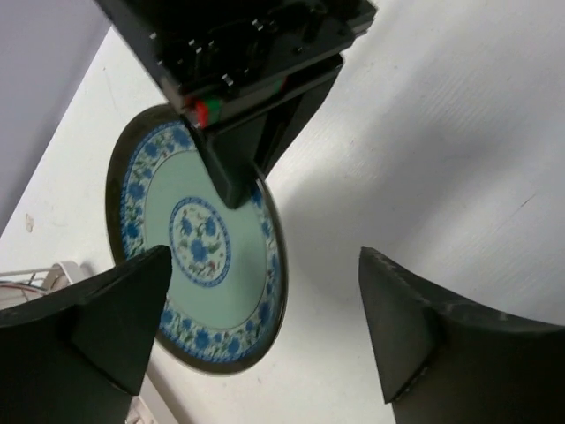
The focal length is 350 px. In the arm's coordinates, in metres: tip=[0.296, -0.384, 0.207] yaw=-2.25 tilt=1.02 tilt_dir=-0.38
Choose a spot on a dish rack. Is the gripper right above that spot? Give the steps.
Dish rack: pixel (22, 286)
Going straight down, the gripper lands at: (282, 252)
Gap right in the image ≈ -0.403 m
Gap up in the image ≈ -0.054 m
Image right, in the arm's axes = (cos(yaw), sin(yaw)) = (cos(-2.25), sin(-2.25)) = (-0.628, -0.778)
Image up, in the arm's axes = (-sin(yaw), cos(yaw)) = (0.778, -0.628)
Move = gap right × image right + gap up × image up = -0.403 × (-0.628, -0.778) + (-0.054) × (0.778, -0.628) = (0.211, 0.347) m
Goal = tip + move = (0.296, -0.384) + (0.211, 0.347) = (0.507, -0.037) m
Distance to move = √(0.211² + 0.347²) = 0.406 m
Lined up (within 0.02 m)? 0.406 ≥ 0.02, so no
